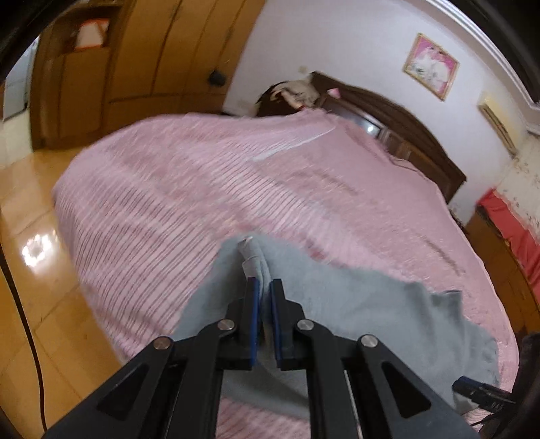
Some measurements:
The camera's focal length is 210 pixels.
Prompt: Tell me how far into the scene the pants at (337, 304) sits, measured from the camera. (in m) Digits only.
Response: 0.180

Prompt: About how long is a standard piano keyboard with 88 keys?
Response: About 1.2 metres

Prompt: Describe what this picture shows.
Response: A black gripper is at a crumpled grey garment lying on a bed with a pink striped cover, in a bedroom with wooden furniture and a shiny tiled floor.

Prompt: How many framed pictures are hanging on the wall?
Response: One

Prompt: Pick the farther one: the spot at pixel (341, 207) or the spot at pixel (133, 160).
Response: spot at pixel (341, 207)

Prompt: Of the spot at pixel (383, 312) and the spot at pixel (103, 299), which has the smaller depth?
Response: spot at pixel (103, 299)

